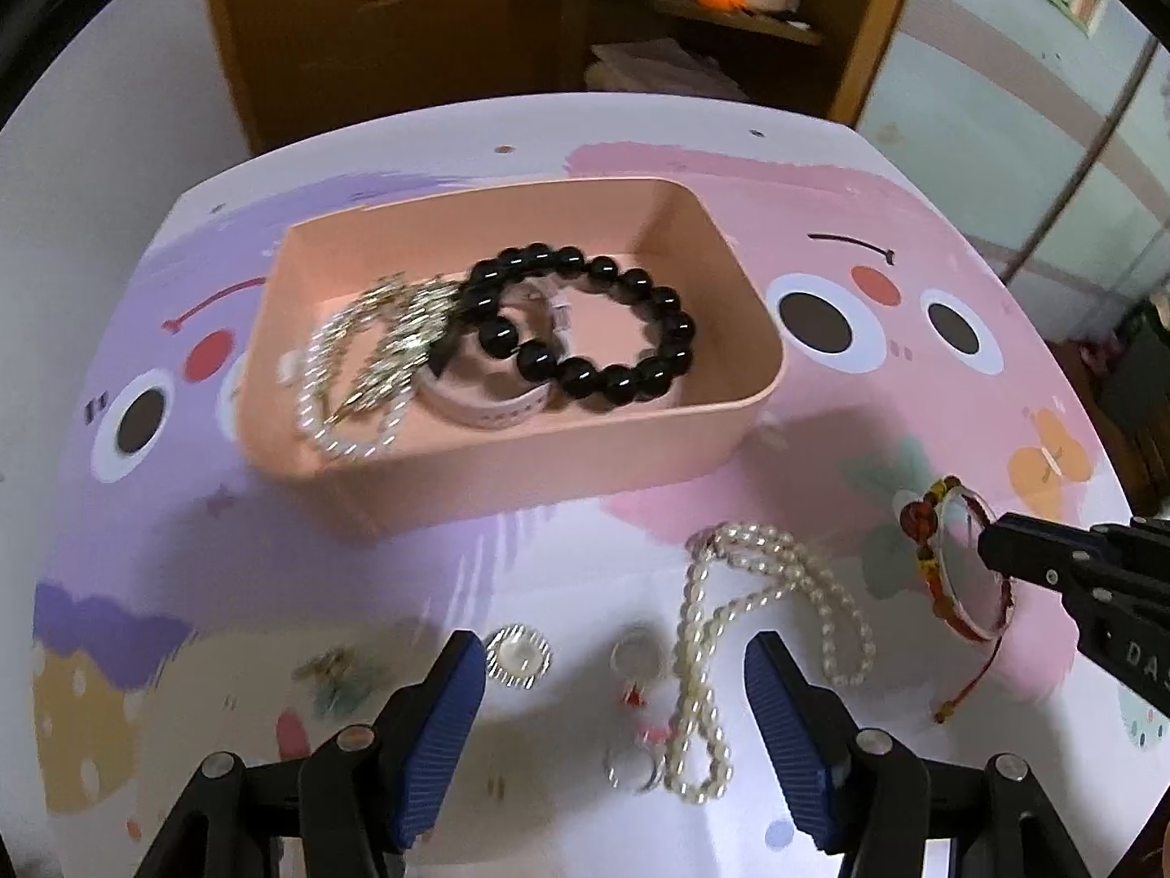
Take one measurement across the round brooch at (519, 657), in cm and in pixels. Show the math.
Actual span ≈ 2.1 cm
Opposite edges: (519, 623), (519, 689)
Span in pixels = 689 - 623 = 66 px
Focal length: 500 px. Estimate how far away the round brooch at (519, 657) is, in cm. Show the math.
Distance from the camera = focal length × actual span / span in pixels = 500 × 2.1 / 66 = 15.9 cm
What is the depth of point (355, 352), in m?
0.188
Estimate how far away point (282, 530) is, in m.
0.158
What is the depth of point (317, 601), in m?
0.150
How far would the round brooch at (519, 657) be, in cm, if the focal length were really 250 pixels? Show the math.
Distance from the camera = focal length × actual span / span in pixels = 250 × 2.1 / 66 = 8.0 cm
